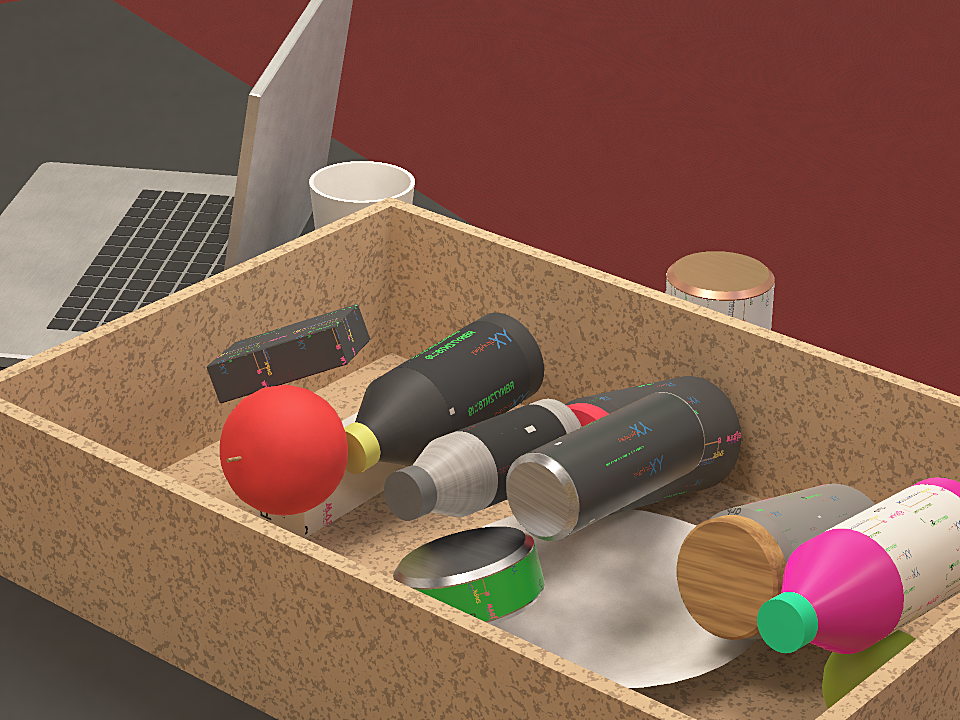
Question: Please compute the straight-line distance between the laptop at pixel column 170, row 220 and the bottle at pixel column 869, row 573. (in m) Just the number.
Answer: 0.85

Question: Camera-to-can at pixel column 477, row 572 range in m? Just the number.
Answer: 1.46

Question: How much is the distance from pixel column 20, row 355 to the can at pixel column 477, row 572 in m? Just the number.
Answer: 0.52

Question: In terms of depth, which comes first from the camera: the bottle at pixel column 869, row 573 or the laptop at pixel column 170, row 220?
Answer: bottle

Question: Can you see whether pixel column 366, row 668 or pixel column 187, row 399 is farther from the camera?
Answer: pixel column 187, row 399

